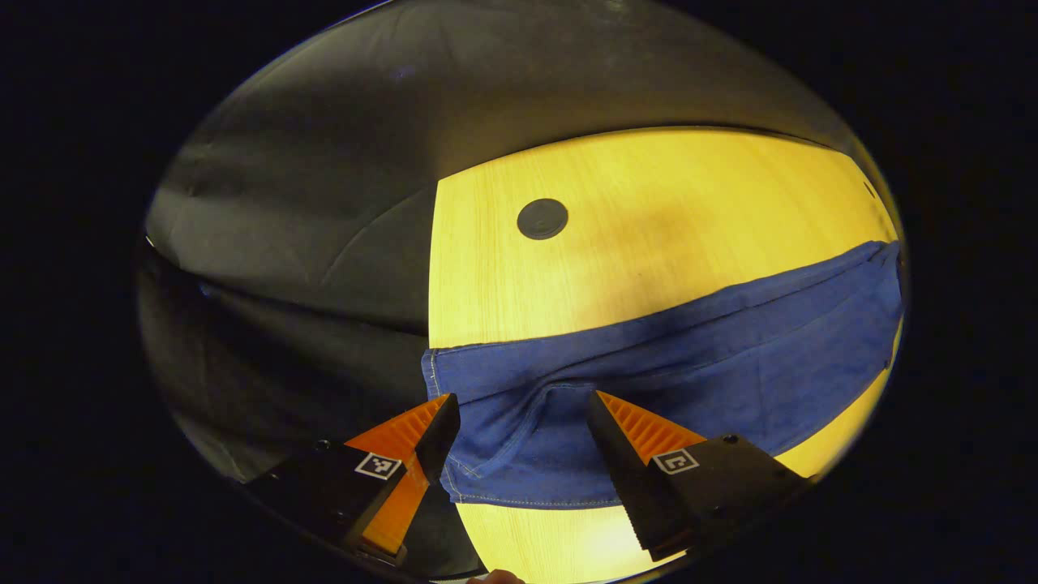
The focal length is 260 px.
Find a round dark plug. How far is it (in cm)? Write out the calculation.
Position in the image: (542, 219)
Endpoints: (516, 219), (568, 219)
Size in the image = 568 - 516 = 52 px
True size ~ 5.9 cm
Distance from the camera = focal length * true size / size in the image = 260 * 5.9 / 52 = 29.5 cm
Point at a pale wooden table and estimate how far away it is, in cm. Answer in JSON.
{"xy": [649, 211], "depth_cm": 23.7}
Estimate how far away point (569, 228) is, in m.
0.26
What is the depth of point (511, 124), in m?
0.26
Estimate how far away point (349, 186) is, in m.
0.29
